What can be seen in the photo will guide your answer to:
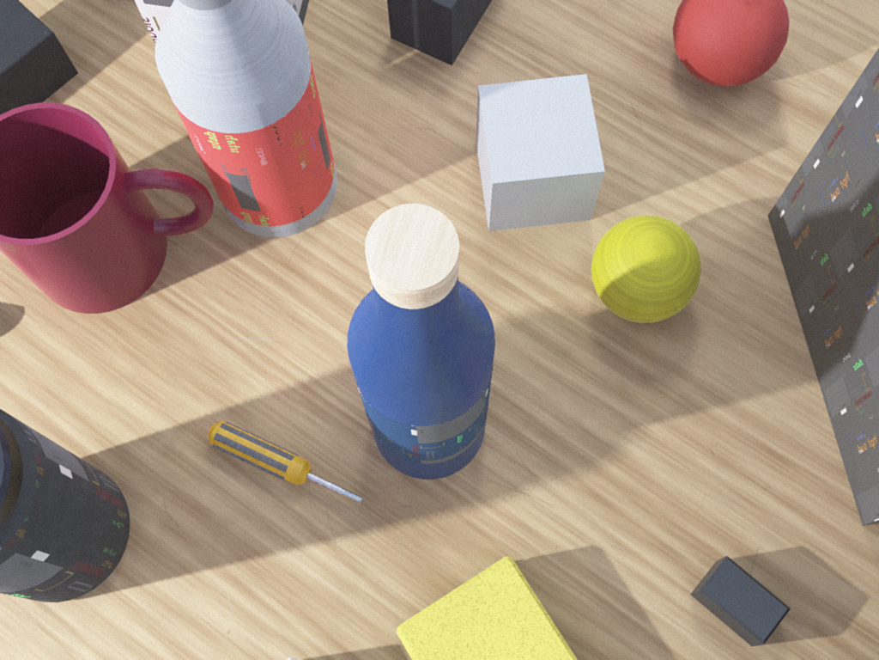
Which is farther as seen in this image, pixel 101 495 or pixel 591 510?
pixel 591 510

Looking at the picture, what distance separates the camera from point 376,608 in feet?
1.68

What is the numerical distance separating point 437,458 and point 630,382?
0.12 meters

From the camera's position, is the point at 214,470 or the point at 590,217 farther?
the point at 590,217

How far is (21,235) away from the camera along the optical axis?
55.9 cm

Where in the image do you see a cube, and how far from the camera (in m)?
(538, 152), 0.531 m

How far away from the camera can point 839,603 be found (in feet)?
1.68

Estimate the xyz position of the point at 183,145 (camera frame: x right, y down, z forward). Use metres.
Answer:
(-0.150, -0.108, 0.602)

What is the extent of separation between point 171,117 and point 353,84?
0.359ft

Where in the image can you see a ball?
[645,269]

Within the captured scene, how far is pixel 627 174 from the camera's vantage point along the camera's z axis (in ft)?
1.94

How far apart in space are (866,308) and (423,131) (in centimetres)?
26.5

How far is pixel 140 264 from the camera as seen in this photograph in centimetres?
54.9

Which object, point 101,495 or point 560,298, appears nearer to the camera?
point 101,495

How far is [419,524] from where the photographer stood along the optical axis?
0.53 m

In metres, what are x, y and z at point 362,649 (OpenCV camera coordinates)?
(-0.038, 0.158, 0.507)

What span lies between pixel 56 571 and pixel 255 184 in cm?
20.7

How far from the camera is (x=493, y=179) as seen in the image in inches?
20.73

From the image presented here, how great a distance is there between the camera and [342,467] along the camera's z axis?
537 mm
